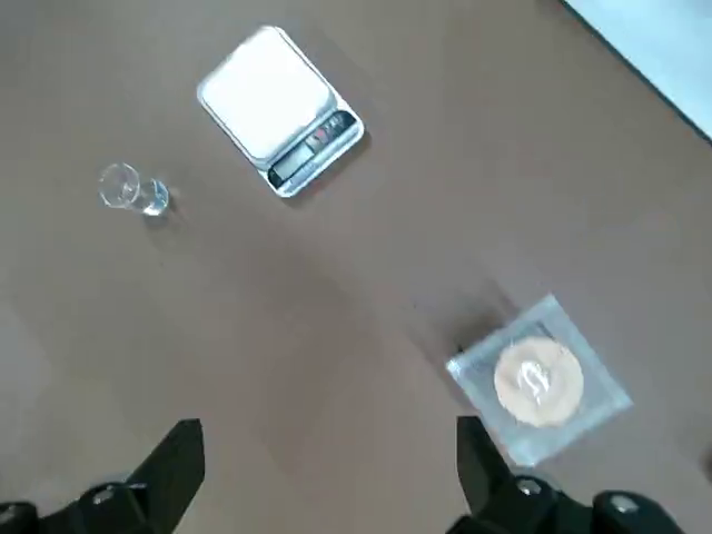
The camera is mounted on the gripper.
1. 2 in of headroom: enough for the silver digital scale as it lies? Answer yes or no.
Yes.
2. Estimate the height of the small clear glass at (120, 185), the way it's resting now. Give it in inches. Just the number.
2.2
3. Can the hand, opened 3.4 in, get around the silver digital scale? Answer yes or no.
No.
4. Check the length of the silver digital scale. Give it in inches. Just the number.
8.0
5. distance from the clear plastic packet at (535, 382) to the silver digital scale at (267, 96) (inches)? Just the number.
18.6
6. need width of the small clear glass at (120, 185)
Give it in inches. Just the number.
2.0
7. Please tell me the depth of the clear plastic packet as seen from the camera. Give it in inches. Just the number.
16.2
